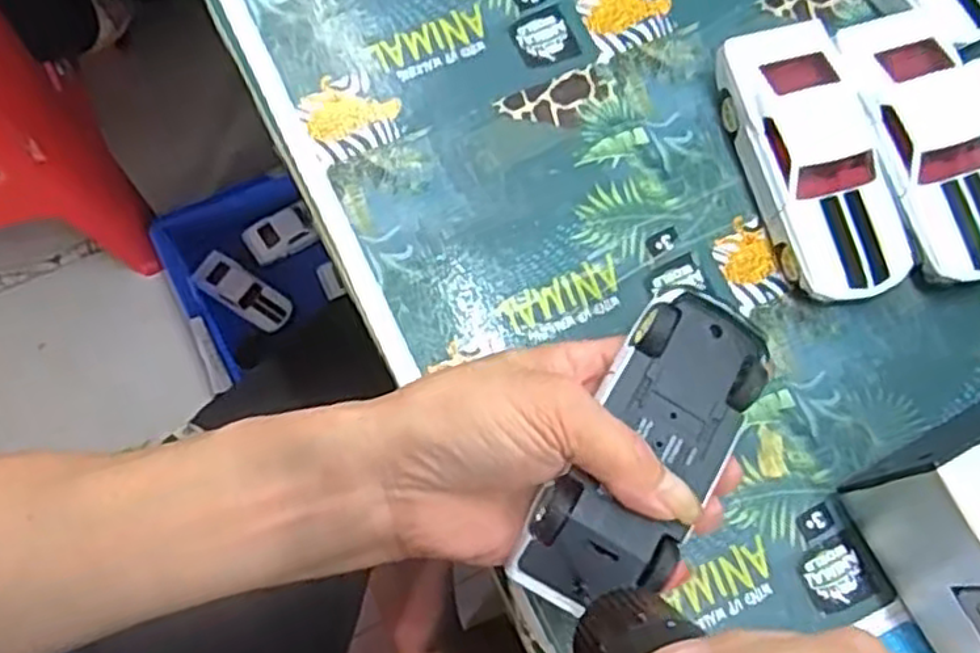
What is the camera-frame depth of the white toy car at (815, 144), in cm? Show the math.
Edge pixels: (759, 31), (868, 300)
Actual size across the line of sight ≈ 13.0 cm
Size in pixels = √((868 - 759)² + (300 - 31)²) = 290 px
Focal length ≈ 840 px
Distance = focal length × actual size / size in pixels = 840 × 13.0 / 290 = 37.7 cm
